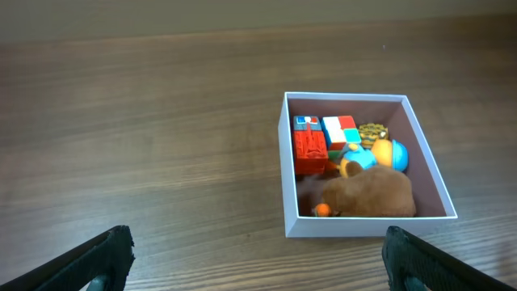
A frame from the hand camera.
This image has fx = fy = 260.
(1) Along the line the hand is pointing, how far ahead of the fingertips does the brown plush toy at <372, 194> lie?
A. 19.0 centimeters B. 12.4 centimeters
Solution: A
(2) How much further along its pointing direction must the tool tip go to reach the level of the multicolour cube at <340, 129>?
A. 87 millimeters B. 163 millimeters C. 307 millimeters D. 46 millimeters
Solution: C
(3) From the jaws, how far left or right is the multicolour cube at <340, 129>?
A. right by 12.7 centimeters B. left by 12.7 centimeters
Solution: A
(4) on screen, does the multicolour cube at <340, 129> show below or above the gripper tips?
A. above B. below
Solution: A
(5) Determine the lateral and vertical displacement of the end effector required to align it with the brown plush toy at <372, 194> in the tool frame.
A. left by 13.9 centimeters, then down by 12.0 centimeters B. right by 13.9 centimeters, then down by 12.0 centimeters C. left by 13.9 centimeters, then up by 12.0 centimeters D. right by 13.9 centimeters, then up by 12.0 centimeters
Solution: B
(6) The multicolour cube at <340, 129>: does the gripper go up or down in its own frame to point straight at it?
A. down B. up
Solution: A
